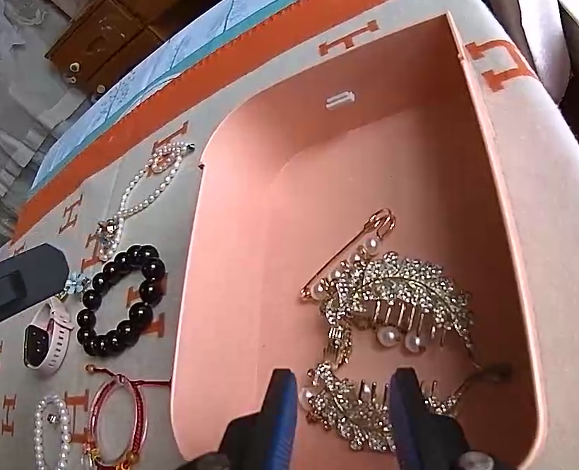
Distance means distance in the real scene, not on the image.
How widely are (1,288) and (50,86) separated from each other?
58.32 inches

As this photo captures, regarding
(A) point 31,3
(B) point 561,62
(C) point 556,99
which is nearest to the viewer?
(B) point 561,62

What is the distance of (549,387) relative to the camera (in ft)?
0.384

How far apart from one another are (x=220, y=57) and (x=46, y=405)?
347 millimetres

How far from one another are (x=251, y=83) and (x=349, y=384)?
0.812 feet

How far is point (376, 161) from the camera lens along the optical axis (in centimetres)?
20.3

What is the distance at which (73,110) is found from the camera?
53.20 inches

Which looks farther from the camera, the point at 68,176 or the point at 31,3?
the point at 31,3

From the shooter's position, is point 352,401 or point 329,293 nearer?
point 352,401

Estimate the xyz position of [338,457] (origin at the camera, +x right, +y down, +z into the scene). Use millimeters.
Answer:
(17, 83, 146)

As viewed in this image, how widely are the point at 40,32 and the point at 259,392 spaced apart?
1.604 m

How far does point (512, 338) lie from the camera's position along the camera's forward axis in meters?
0.128

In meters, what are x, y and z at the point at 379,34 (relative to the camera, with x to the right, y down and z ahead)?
(0.056, -0.134, 0.259)

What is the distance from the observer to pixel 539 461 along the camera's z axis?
10.7 cm

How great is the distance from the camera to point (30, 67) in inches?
48.24

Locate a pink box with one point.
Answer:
(235, 277)

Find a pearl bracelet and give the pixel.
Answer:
(51, 436)

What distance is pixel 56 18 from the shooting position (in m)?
1.288

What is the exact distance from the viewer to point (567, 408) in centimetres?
11.0
